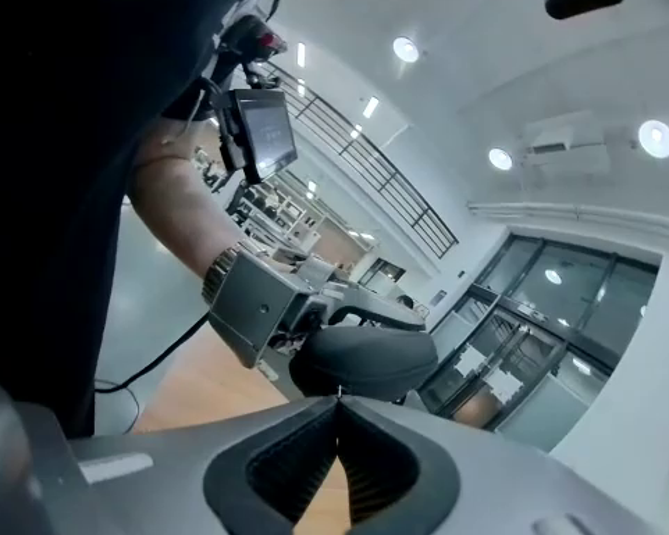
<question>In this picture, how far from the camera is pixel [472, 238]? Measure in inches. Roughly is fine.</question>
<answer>About 190 inches from the camera.</answer>
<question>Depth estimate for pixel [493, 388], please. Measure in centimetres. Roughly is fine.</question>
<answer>It's about 247 centimetres away.</answer>
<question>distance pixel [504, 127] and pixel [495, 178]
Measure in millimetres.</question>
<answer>Straight line: 1319 millimetres.</answer>
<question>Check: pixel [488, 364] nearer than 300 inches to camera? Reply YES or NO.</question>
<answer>YES</answer>
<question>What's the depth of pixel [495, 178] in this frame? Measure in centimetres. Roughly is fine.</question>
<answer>Approximately 411 centimetres.</answer>
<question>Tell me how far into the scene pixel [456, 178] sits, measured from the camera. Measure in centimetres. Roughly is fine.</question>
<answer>It's about 496 centimetres away.</answer>
